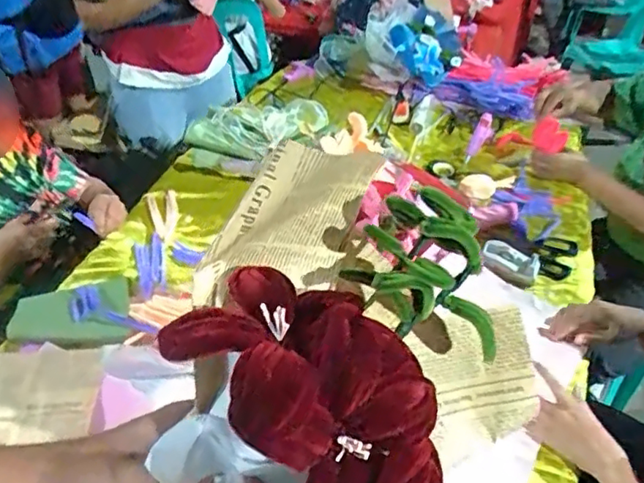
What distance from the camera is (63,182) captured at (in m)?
1.354

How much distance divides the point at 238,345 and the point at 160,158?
1496 millimetres

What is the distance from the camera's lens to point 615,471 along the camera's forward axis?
2.426 feet

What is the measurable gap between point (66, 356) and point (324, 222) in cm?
62.3

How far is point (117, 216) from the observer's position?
1193 mm

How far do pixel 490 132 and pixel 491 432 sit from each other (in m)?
1.096

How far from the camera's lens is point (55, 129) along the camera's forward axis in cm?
230.8

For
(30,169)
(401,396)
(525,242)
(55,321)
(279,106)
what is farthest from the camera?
(279,106)

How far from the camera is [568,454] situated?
77.8 centimetres

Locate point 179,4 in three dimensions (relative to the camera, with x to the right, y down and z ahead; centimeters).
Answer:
(-36.8, -61.5, 150.4)

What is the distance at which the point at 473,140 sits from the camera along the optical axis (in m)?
1.439

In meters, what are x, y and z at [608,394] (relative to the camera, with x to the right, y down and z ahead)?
(0.748, 0.398, 1.517)

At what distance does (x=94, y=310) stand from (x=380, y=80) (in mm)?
946

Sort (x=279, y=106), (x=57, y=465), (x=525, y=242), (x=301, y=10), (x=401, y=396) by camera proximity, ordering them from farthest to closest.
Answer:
(x=301, y=10), (x=279, y=106), (x=525, y=242), (x=57, y=465), (x=401, y=396)

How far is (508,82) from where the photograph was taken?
4.639 feet

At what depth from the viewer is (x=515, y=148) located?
54.69 inches

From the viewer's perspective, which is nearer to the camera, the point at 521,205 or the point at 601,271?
the point at 521,205

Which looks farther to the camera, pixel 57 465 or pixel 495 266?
pixel 495 266

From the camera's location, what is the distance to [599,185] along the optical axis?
1292mm

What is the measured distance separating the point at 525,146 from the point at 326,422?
1199mm

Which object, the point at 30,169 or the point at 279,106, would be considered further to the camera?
the point at 279,106

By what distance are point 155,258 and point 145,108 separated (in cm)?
67.8

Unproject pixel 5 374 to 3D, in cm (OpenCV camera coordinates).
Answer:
(-46.1, 19.4, 84.7)
